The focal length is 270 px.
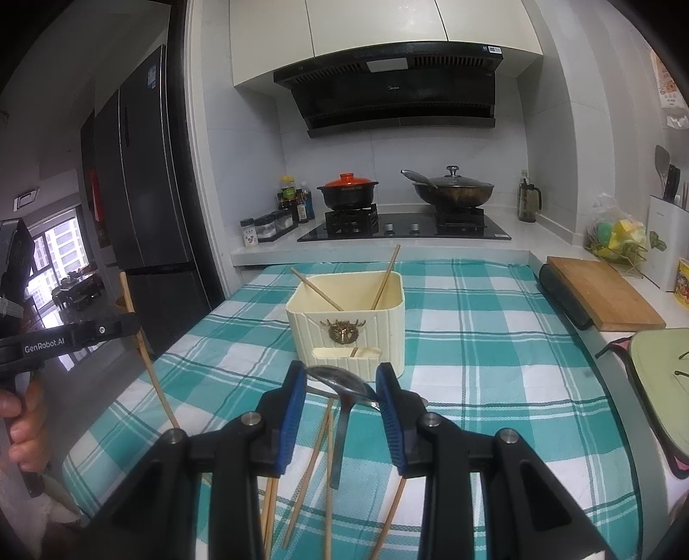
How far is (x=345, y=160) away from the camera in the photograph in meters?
1.184

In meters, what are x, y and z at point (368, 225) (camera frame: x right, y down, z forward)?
(0.109, -0.276, 0.974)

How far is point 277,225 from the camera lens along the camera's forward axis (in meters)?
1.056

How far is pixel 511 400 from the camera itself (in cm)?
28.6

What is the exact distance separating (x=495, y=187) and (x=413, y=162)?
1.366 feet

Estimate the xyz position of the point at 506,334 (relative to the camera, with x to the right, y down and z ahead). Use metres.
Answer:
(0.302, 0.067, 0.408)

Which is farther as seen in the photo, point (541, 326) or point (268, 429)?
point (541, 326)

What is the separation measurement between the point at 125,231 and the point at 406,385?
148.8 cm

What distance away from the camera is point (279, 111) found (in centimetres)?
113.1

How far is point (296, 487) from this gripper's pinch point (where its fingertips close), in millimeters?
205

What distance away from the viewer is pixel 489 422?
267 mm

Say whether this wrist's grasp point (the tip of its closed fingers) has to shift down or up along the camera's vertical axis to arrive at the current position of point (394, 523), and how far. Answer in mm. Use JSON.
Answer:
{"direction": "down", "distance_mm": 183}

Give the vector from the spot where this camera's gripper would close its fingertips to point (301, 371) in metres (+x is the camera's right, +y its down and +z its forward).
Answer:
(-0.019, -0.002, -0.009)

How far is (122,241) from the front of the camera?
1.079m

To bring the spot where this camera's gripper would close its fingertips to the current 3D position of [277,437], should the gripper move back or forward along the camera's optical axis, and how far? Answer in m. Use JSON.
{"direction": "back", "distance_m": 0.057}

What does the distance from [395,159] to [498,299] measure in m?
0.899

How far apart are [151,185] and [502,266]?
1.327m

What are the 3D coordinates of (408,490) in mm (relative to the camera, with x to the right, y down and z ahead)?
(72, 201, 216)

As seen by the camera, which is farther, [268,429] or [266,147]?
[266,147]

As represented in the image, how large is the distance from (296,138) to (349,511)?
57.41 inches

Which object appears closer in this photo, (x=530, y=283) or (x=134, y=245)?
(x=530, y=283)

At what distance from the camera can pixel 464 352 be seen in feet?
1.290

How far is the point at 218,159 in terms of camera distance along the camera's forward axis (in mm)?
804

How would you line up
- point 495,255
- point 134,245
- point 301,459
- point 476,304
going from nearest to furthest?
point 301,459, point 476,304, point 495,255, point 134,245

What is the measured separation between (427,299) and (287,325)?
1.003ft

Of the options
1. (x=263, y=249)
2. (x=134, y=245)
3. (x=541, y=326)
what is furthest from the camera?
(x=134, y=245)

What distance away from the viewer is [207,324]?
0.589 metres
